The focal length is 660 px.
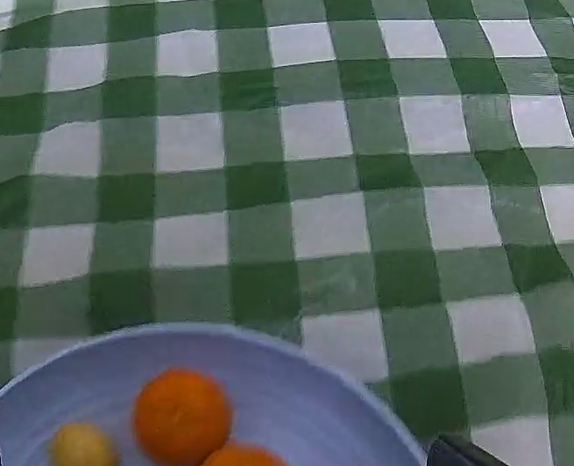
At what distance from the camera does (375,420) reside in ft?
0.750

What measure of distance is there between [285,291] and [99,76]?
0.523ft

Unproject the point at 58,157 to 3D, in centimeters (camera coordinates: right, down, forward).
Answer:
(-11.2, -3.9, 30.9)

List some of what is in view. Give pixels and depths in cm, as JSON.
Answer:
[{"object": "round pale-blue plate", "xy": [326, 397], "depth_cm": 23.6}]

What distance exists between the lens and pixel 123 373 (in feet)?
0.790

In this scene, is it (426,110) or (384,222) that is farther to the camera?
(426,110)

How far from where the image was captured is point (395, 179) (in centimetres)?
30.5

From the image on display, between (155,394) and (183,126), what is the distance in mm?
145

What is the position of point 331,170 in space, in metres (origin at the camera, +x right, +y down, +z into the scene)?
(0.021, -0.030, 0.308)

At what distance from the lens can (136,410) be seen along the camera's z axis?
9.07 inches

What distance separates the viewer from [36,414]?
0.232 meters

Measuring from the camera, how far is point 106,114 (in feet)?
1.060

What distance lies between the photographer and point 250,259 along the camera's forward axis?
283 millimetres

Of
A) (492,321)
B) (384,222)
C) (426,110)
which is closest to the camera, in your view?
(492,321)

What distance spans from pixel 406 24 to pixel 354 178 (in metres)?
0.111

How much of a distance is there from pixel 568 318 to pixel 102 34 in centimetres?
28.3

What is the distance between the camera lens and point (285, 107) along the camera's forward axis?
1.068ft
